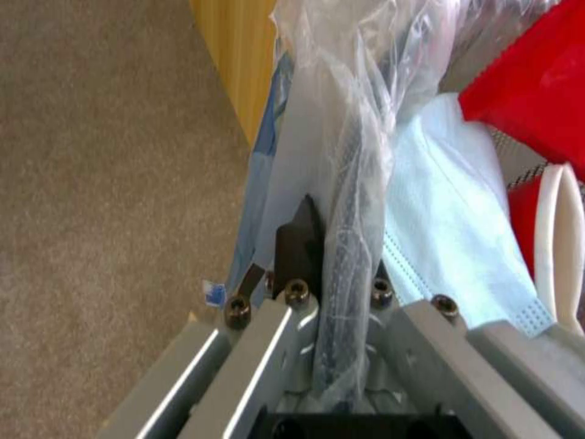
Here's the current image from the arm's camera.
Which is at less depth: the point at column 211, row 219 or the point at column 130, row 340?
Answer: The point at column 130, row 340.
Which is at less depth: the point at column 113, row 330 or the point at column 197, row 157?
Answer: The point at column 113, row 330.
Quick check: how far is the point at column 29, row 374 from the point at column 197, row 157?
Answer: 0.31 meters.
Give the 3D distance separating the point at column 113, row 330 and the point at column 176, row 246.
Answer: 0.12 meters.
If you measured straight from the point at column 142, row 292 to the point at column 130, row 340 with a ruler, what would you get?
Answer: 0.05 meters.
